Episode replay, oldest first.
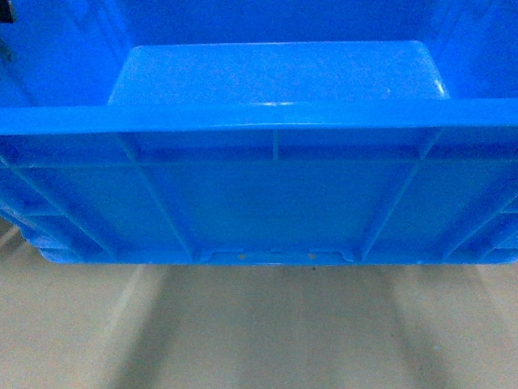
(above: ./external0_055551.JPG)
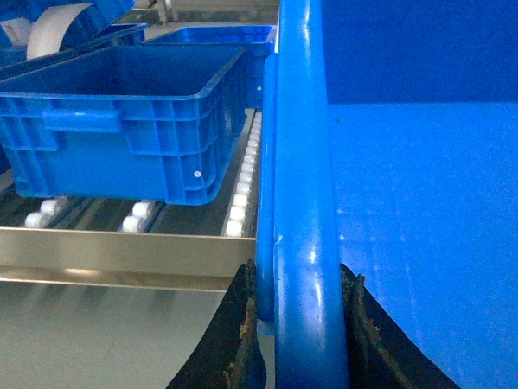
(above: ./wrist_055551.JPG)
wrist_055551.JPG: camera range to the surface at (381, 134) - 29.2 centimetres
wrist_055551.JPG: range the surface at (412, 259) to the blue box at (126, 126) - 37.2 centimetres
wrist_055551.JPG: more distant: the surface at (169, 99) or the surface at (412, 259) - the surface at (169, 99)
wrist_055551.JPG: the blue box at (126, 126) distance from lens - 44.9 centimetres
